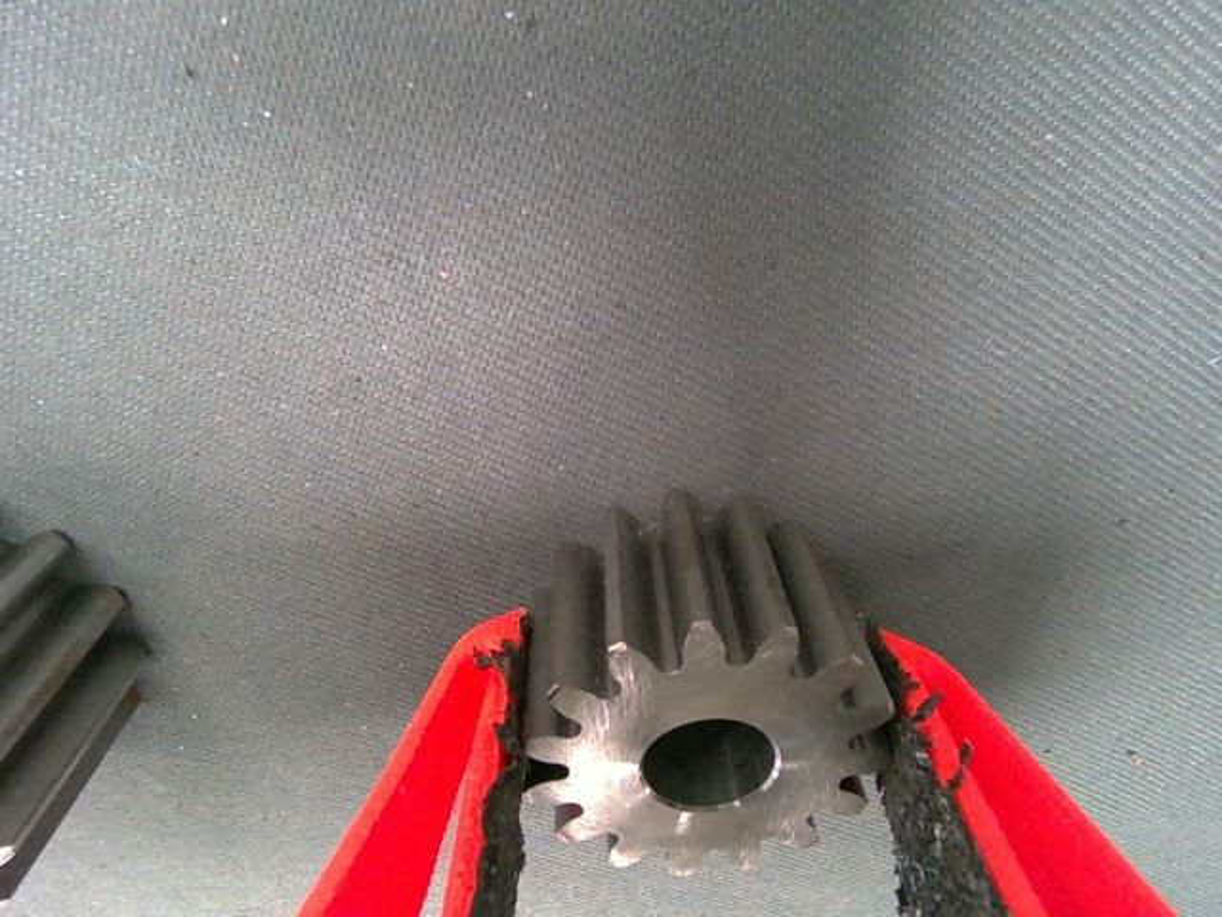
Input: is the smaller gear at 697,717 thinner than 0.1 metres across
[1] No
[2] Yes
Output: [2] Yes
